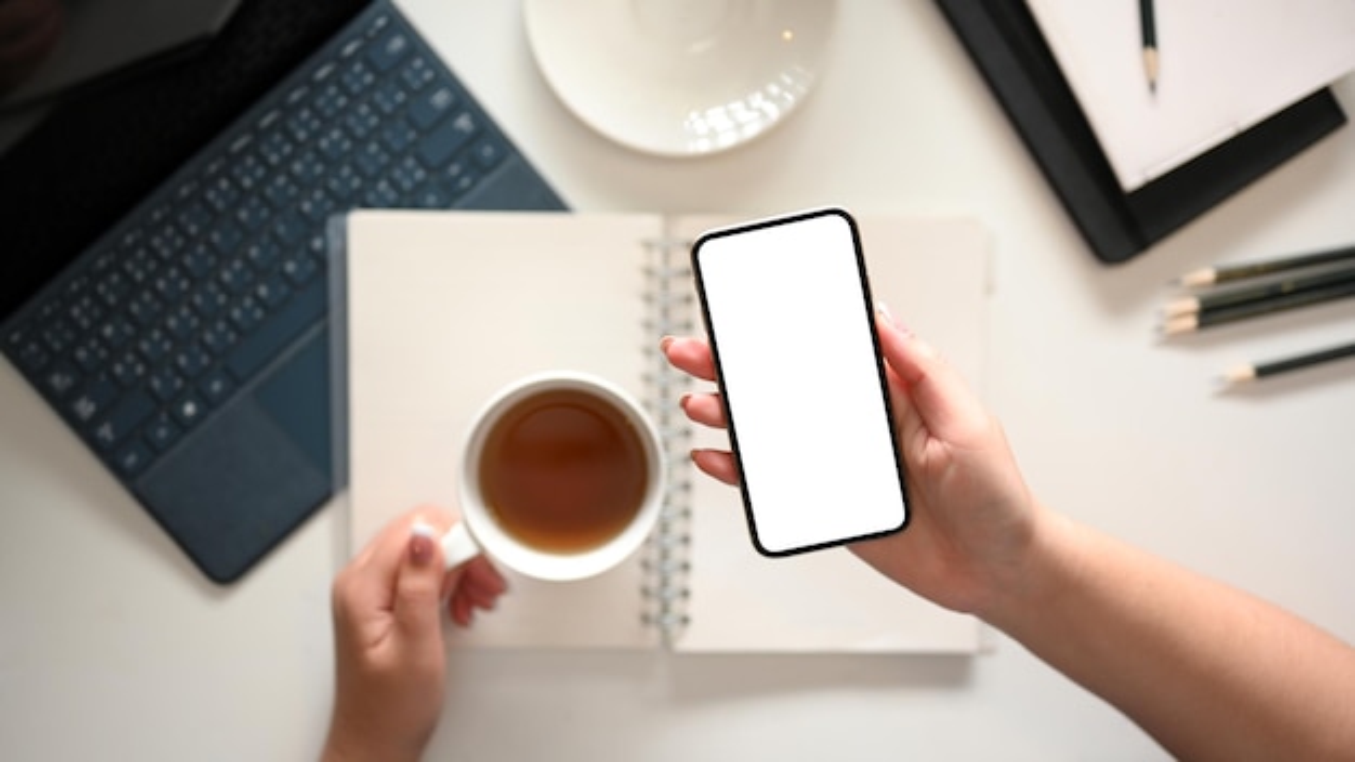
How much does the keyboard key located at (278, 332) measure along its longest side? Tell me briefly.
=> Around 6.0 centimetres long.
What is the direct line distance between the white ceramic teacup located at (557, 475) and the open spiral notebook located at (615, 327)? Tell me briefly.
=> Roughly 8.0 centimetres.
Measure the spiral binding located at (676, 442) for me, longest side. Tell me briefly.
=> About 19.9 centimetres, I think.
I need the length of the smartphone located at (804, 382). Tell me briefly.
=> My estimate is 13.9 centimetres.
